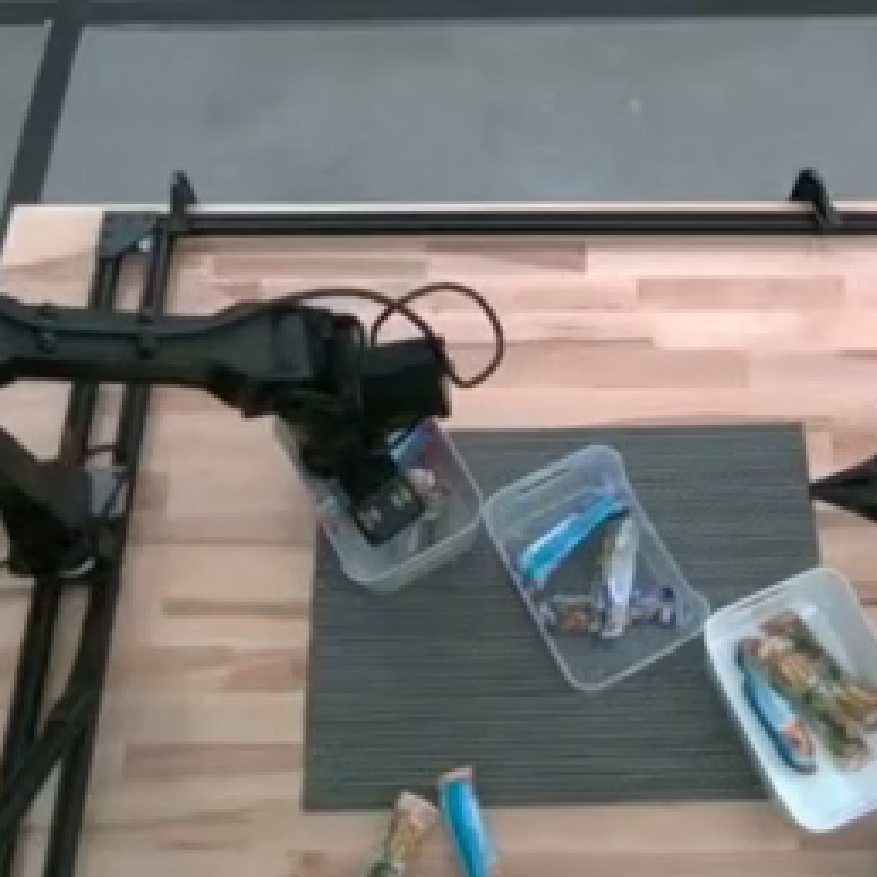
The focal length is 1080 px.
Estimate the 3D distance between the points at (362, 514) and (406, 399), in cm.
12.4
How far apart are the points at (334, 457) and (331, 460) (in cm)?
0.8
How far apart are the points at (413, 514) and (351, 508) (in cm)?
5.0
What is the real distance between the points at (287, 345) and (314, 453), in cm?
13.7
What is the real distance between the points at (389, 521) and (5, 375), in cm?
31.2
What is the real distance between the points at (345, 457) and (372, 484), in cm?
3.4
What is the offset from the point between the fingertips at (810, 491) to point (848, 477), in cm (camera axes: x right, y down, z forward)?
2.8, -1.2, -0.9
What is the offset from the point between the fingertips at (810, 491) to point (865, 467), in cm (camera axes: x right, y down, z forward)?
4.2, -2.0, -0.9
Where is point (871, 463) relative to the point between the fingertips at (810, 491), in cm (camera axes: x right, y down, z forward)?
4.8, -2.3, -1.0
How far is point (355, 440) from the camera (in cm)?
86.6
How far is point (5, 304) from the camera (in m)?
0.68
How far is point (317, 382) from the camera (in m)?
0.75
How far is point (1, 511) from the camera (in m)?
0.87
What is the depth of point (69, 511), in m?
0.90
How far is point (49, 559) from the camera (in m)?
0.92
